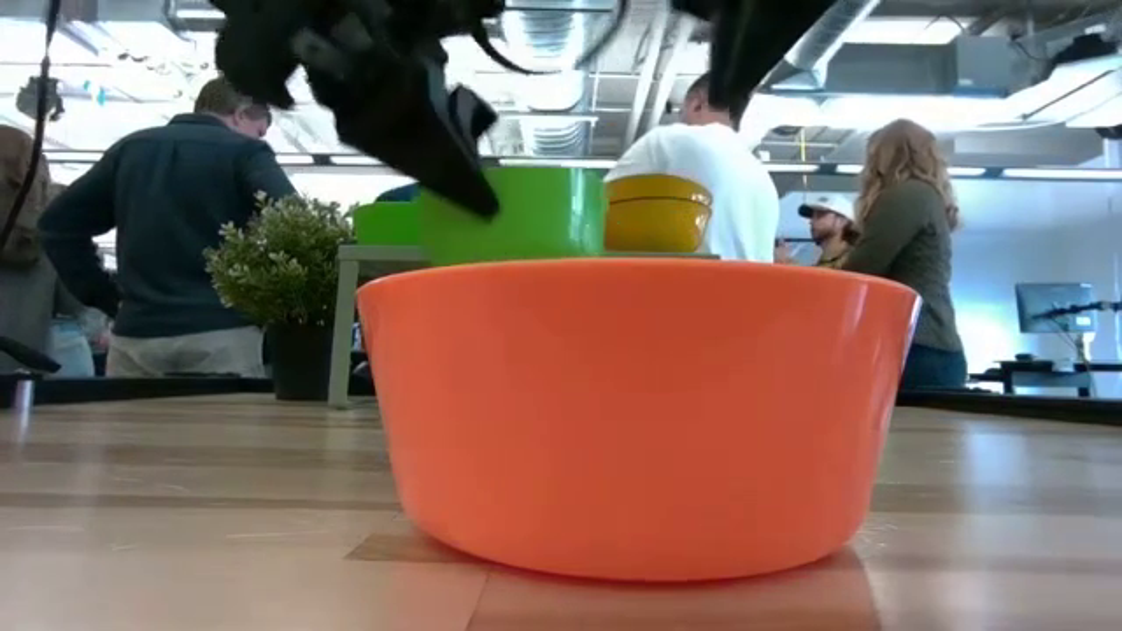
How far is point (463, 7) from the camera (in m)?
0.299
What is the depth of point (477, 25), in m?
0.331
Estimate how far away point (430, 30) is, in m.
0.308
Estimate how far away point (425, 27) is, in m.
0.303
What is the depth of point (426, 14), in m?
0.294
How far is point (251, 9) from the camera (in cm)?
21.4
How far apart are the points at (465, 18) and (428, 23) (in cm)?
2.1
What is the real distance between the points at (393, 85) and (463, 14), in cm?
7.2
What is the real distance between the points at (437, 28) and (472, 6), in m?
0.023
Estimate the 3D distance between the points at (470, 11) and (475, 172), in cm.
9.3
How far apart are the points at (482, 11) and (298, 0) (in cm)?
12.3
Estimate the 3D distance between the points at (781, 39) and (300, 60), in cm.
24.2
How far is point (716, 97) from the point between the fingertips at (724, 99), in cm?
1.1
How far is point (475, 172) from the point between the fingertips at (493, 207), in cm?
2.0
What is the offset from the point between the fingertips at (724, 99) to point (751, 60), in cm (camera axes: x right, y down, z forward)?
0.8, -1.3, -2.2
